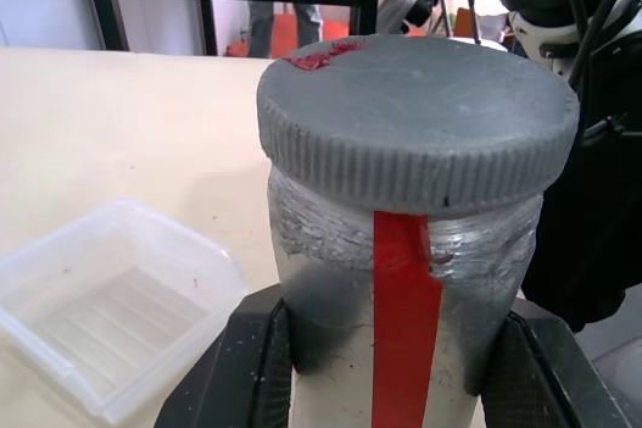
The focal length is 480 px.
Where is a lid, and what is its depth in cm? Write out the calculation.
Location: (396, 123)
Edge pixels: (258, 114), (573, 136)
Size in pixels = √((573 − 258)² + (136 − 114)²) = 316 px
Real size ≈ 4.3 cm
Depth = focal length × real size / size in pixels = 480 × 4.3 / 316 = 6.5 cm
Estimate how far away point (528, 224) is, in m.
0.07
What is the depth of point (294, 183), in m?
0.07
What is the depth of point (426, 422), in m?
0.09
